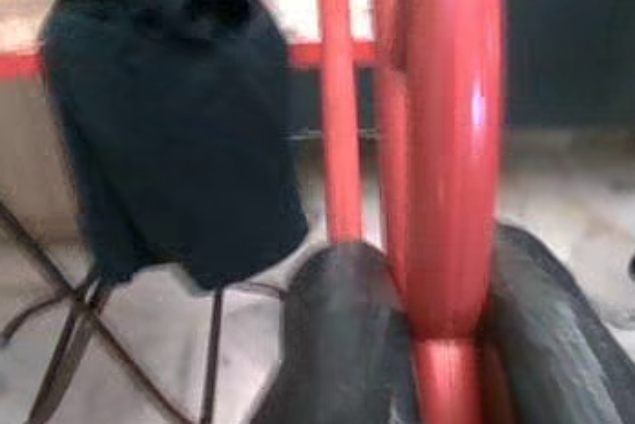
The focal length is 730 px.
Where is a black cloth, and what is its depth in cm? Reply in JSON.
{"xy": [165, 46], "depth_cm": 49.4}
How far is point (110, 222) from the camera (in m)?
0.56
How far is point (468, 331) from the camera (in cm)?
7.5
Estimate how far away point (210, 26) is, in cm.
49.8
